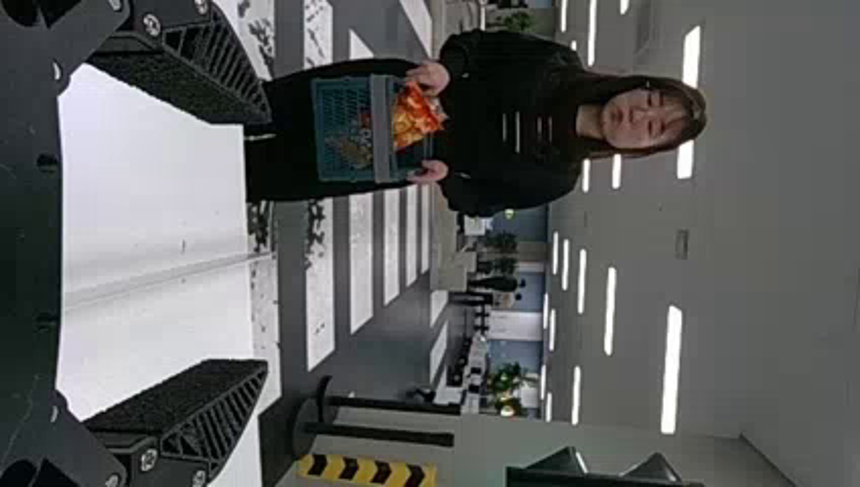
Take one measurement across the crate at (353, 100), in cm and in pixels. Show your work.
Physical span ≈ 20.4 cm
Opposite edges: (370, 76), (375, 181)
Span in pixels = sqrt((375 - 370)^2 + (181 - 76)^2) = 105 px
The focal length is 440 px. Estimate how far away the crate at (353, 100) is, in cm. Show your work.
Depth = focal length * physical span / span in pixels = 440 * 20.4 / 105 = 85.5 cm
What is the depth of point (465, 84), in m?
1.098
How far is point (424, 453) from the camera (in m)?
2.633
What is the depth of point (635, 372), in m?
5.064
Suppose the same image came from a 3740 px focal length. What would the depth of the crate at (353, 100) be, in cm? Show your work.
Depth = focal length * physical span / span in pixels = 3740 * 20.4 / 105 = 726.6 cm
